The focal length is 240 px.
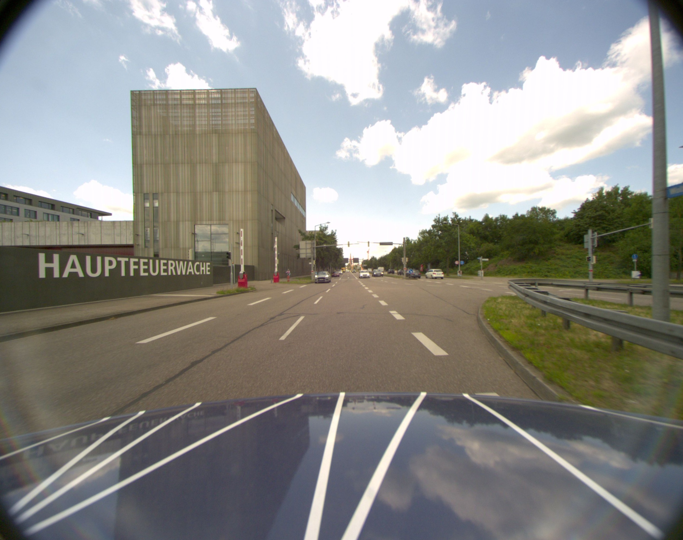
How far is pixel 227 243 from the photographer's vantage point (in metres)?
39.3

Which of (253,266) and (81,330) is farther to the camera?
(253,266)

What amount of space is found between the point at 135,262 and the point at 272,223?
2698 cm

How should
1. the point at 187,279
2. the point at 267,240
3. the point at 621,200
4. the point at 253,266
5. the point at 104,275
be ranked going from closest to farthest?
the point at 104,275 < the point at 187,279 < the point at 253,266 < the point at 267,240 < the point at 621,200

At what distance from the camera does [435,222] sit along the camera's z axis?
4926 cm

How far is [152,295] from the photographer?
1540 cm

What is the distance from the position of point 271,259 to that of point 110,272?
26785mm

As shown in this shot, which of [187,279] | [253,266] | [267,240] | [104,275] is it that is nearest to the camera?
[104,275]

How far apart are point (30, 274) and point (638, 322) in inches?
779

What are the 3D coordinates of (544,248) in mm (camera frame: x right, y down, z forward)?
(34138, -4018, 40581)

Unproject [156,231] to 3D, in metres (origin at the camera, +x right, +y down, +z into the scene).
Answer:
(-26.77, -5.85, 34.46)

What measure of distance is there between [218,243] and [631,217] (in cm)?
7277

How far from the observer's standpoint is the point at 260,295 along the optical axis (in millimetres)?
17050

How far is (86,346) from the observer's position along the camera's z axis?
18.9ft

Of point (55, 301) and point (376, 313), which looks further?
point (55, 301)

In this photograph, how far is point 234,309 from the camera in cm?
1085

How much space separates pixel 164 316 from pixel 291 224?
4529 cm

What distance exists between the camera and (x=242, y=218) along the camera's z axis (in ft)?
111

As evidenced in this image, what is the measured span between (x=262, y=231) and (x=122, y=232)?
1980cm

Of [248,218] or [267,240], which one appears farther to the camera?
[267,240]

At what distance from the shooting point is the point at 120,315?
917 centimetres

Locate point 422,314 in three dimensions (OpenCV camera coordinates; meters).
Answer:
(2.88, 1.53, 8.71)

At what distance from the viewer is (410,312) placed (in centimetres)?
929
